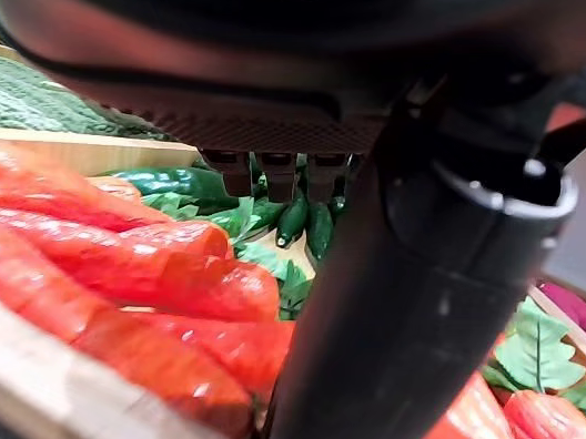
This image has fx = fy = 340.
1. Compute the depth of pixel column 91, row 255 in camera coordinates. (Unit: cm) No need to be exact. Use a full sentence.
The range from the camera to pixel column 91, row 255 is 14 cm.
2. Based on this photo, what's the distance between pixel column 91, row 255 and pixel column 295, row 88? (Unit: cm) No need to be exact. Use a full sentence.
The segment joining pixel column 91, row 255 and pixel column 295, row 88 has a length of 12 cm.
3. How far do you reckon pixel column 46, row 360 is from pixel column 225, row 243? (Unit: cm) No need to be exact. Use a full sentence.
In the real scene, pixel column 46, row 360 and pixel column 225, row 243 are separated by 10 cm, point to point.
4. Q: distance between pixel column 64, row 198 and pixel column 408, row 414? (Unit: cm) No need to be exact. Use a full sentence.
The segment joining pixel column 64, row 198 and pixel column 408, row 414 has a length of 18 cm.
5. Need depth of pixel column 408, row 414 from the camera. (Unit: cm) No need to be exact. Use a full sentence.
Pixel column 408, row 414 lies at roughly 6 cm from the camera.
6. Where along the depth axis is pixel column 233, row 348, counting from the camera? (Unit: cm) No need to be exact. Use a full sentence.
Relative to the camera, pixel column 233, row 348 sits at a depth of 12 cm.
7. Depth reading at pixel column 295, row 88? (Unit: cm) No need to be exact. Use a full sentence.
Seen from the camera, pixel column 295, row 88 lies at a depth of 6 cm.
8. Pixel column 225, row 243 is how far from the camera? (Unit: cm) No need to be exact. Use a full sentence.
Pixel column 225, row 243 has a depth from the camera of 19 cm.
